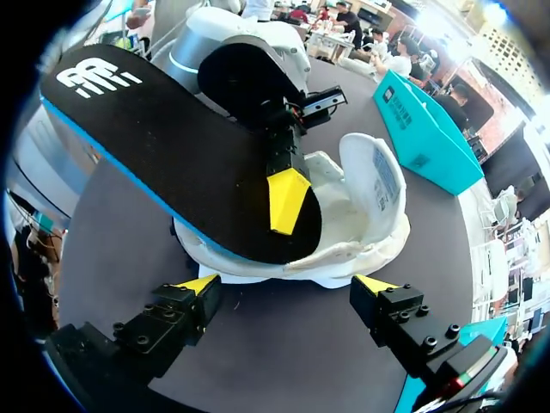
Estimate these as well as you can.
From where the picture was taken, the spot at column 424, row 266 is about 0.260 m away.
The segment joining the spot at column 233, row 115 and the spot at column 258, row 303 has a length of 0.200 m.
The distance from the camera to the spot at column 294, row 243 is 0.125 m.
The distance from the camera to the spot at column 146, row 220 comes out to 0.190 m.
Measured from the camera, the spot at column 302, row 325 is 0.185 m away.
